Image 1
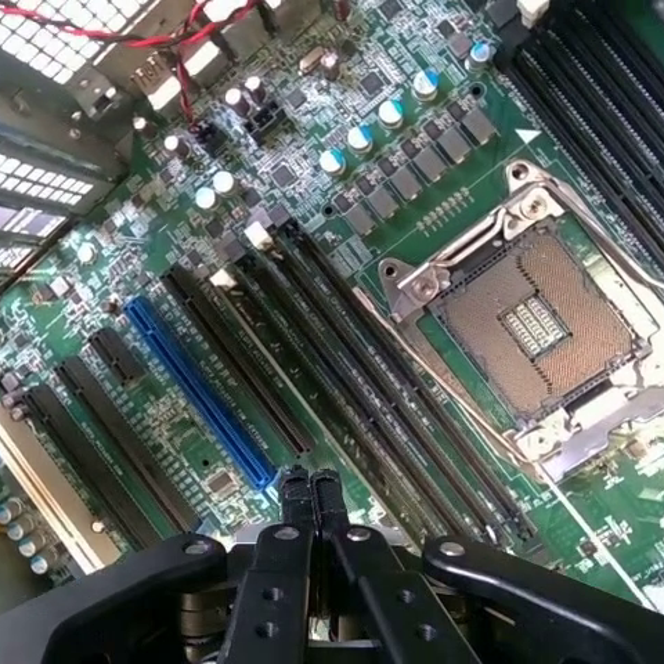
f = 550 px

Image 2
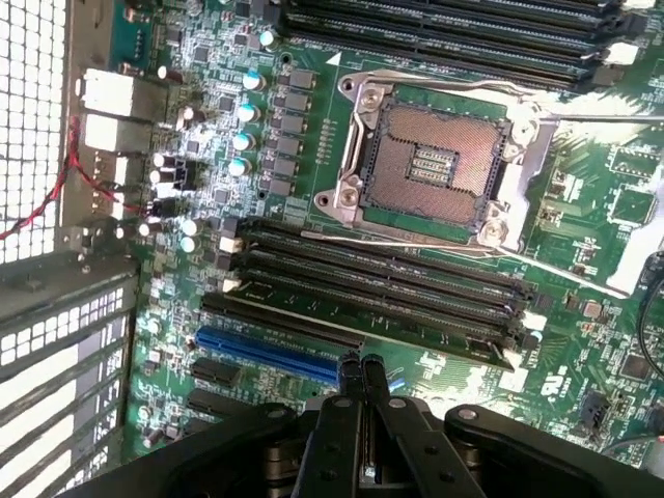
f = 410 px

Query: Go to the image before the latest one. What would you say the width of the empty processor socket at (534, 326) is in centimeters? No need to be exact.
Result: 5 cm
